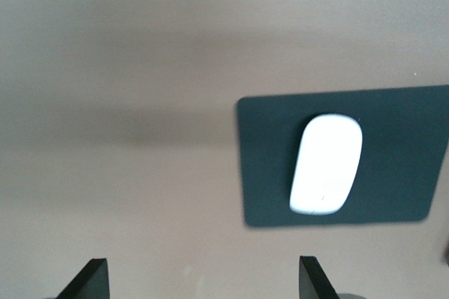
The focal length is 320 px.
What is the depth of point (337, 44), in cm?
27.7
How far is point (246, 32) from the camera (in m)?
0.28
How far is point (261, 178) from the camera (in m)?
0.34
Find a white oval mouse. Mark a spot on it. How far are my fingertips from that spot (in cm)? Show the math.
Where the fingertips would meet: pixel (205, 263), depth: about 16.4 cm
White oval mouse: pixel (331, 141), depth: about 29.6 cm
Forward = object depth - fingertip depth = 29.6 - 16.4 = 13.2 cm
Right of the fingertips: about 10.8 cm
Down from the fingertips: about -6.2 cm
Straight-line distance = sqrt(forward^2 + right^2 + down^2) = sqrt(13.2^2 + 10.8^2 + (-6.2)^2) = 18.1 cm
